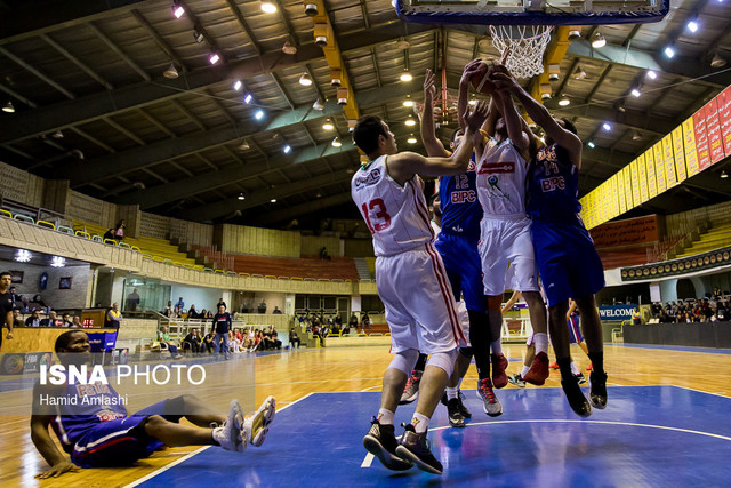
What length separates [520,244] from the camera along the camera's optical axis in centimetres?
352

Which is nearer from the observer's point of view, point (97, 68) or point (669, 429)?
point (669, 429)

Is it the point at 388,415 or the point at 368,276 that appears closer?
the point at 388,415

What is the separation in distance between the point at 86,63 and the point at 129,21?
2.46 m

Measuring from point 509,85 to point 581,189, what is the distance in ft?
90.9

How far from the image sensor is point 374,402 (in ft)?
17.5

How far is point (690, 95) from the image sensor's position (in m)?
17.9

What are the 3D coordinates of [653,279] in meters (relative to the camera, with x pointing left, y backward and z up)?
(-13.34, -22.89, -1.64)

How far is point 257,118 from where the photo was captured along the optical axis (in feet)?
62.4

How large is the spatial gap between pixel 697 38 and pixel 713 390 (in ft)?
43.3

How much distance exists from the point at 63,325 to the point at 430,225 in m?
12.4

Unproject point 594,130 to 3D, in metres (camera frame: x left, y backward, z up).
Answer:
(-10.31, -22.28, 5.09)

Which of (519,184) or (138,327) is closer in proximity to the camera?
(519,184)

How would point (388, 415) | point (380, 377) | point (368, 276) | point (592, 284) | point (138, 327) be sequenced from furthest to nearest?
point (368, 276) > point (138, 327) > point (380, 377) > point (592, 284) > point (388, 415)

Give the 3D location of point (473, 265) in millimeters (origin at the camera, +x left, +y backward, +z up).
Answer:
(-853, -3910, -171)

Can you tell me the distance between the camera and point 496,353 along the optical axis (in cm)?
407

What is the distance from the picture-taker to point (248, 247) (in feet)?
104

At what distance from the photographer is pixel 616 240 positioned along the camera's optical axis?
1120 inches

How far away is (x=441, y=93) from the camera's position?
18922mm

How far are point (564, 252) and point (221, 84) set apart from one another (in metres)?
15.5

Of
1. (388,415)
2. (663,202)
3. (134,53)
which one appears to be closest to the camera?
(388,415)

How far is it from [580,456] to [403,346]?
1.21m

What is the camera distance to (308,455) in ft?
10.3
